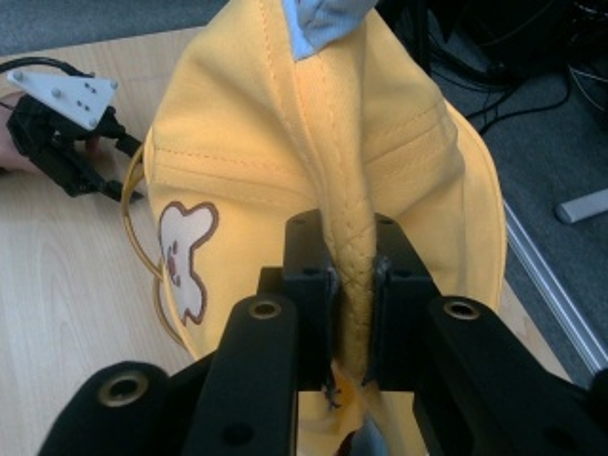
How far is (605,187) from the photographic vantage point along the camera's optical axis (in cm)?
147.5

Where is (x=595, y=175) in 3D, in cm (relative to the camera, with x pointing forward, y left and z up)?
(149.2, -104.9, 18.8)

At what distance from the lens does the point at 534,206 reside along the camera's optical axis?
4.512 feet

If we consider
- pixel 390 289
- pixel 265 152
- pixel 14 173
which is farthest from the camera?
pixel 14 173

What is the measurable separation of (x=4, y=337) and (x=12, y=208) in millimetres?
139

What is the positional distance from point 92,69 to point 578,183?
1548 millimetres

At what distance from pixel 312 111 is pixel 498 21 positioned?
1.52m

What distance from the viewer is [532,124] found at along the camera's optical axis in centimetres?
154.9

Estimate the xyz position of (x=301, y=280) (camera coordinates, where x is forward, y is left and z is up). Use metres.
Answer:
(0.078, 0.001, -0.010)

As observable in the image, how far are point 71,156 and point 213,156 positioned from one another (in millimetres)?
338

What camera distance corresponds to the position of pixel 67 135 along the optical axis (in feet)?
1.24

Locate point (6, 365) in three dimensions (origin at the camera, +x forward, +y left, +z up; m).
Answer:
(0.369, 0.271, -0.126)

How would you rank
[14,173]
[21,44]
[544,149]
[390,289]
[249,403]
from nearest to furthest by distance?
[249,403] → [390,289] → [14,173] → [21,44] → [544,149]

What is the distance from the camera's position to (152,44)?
573 mm

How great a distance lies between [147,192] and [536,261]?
1.22 metres

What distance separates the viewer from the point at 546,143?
151.8cm

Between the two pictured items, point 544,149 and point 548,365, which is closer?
point 548,365

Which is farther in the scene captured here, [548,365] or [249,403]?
[548,365]

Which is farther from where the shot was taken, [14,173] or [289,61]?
[14,173]

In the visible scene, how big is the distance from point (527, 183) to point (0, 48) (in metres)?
1.79

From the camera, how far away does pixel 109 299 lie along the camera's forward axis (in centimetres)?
41.2

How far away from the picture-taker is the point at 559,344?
46.06 inches

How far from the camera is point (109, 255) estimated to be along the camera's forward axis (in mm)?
431
